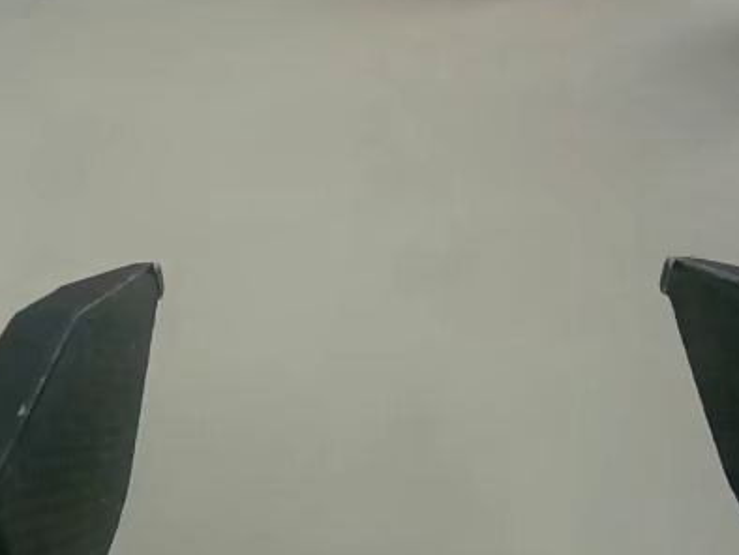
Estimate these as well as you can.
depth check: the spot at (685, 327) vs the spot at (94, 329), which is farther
spot at (685, 327)
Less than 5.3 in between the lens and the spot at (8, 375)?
yes
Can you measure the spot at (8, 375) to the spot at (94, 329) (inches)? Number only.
0.5
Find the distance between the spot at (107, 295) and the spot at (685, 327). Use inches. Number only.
2.9
